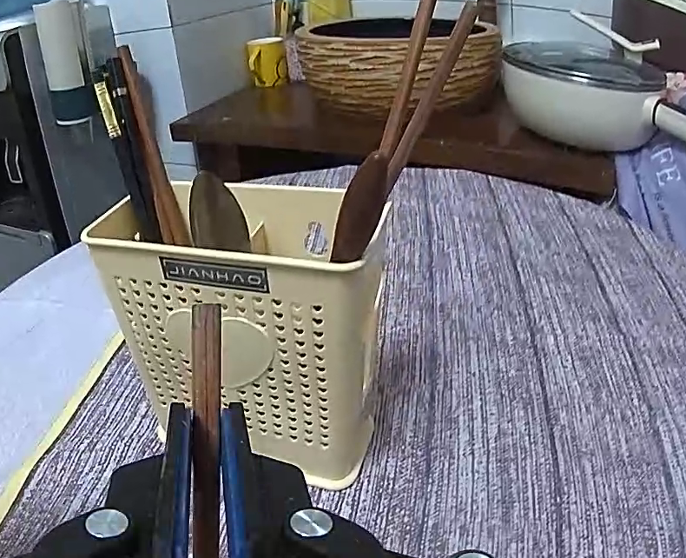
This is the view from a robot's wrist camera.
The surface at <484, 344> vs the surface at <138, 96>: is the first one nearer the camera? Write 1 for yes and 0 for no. 0
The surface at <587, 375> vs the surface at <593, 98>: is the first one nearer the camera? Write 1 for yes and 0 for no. 1
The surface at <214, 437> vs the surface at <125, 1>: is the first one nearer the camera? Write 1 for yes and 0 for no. 1
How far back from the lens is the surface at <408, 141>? 24.0 centimeters
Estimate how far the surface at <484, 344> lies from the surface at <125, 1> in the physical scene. 94.6 centimeters
